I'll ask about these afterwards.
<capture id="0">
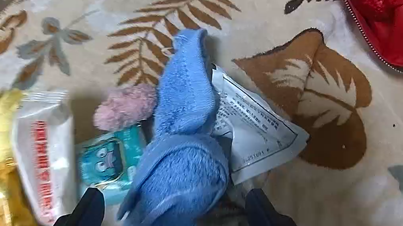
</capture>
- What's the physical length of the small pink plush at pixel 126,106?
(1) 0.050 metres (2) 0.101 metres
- 1
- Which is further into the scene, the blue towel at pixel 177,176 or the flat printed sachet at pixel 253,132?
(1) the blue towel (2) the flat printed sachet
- 2
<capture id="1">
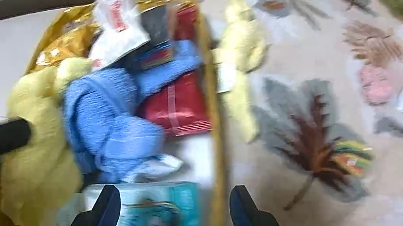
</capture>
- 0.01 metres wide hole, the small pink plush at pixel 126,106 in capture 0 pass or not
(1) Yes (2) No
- 2
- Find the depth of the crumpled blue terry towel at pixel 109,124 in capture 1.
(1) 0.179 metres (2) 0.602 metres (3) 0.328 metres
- 1
